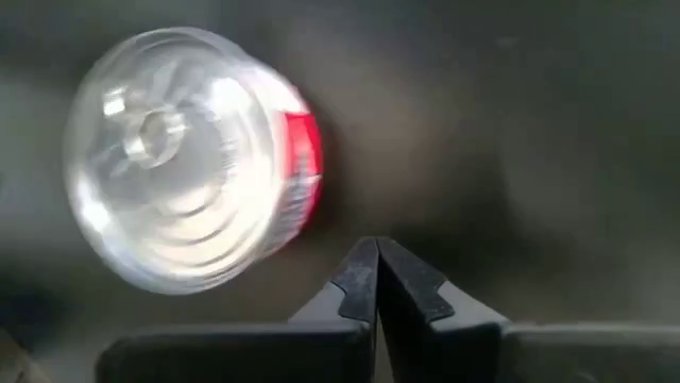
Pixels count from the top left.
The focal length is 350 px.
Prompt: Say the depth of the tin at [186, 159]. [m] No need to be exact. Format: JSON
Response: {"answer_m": 0.11}

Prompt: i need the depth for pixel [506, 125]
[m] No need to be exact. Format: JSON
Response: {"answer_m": 0.11}

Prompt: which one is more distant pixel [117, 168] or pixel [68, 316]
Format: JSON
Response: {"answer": "pixel [68, 316]"}

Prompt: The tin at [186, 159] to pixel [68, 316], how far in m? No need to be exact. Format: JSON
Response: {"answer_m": 0.14}

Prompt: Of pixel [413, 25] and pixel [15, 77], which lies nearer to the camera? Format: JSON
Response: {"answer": "pixel [413, 25]"}

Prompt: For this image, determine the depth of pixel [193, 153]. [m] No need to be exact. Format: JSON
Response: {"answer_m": 0.11}

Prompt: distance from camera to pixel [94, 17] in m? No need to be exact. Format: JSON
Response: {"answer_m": 0.16}

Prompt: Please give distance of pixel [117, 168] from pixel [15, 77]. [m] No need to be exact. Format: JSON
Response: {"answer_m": 0.12}

